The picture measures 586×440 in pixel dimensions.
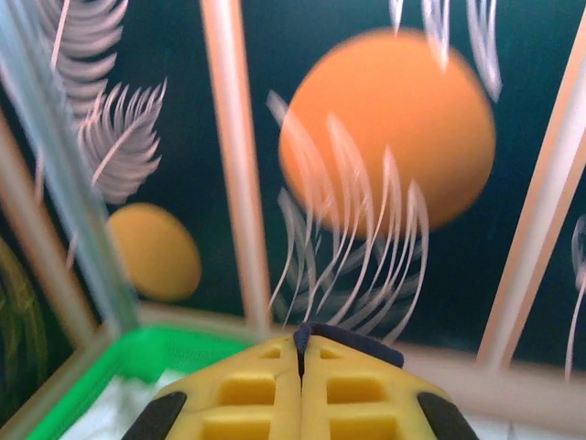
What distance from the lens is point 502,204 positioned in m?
0.396

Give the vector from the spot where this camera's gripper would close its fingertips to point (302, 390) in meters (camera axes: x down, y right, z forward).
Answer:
(-0.004, 0.001, -0.029)

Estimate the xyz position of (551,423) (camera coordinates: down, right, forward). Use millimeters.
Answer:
(298, 386, 533)

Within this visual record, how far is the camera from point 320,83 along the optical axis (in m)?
0.383

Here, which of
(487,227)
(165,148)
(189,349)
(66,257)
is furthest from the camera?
(189,349)

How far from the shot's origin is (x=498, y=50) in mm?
328

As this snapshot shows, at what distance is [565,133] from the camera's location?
34.7 cm

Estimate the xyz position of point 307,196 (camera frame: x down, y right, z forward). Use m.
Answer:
(-0.032, 0.020, 0.455)

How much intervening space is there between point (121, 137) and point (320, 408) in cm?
49.9

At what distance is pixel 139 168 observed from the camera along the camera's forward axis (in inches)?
19.59

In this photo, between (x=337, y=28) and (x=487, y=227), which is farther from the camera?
(x=487, y=227)

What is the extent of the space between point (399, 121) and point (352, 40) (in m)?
0.094

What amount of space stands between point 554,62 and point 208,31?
33.6 cm

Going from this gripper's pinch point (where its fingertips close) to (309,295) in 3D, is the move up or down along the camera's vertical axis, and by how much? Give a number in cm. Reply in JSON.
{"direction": "down", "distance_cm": 7.4}

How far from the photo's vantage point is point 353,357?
0.252 feet

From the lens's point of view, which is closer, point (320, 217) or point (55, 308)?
point (320, 217)

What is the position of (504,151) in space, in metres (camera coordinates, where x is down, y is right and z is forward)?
(-0.072, 0.220, 0.369)

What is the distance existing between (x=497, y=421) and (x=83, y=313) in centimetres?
66.8

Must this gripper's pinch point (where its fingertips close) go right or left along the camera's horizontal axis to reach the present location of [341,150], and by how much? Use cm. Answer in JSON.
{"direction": "right", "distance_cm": 5.5}

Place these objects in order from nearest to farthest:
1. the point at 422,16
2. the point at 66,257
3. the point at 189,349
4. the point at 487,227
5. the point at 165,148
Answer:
the point at 422,16
the point at 487,227
the point at 165,148
the point at 66,257
the point at 189,349

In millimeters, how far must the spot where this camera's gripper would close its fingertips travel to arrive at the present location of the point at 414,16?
346

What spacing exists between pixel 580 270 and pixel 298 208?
0.336 meters

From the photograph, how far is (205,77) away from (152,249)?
291 millimetres

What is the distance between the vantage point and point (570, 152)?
353mm

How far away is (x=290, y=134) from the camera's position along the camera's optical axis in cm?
41.9

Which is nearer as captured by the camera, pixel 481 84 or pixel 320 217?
pixel 481 84

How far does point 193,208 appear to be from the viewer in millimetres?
509
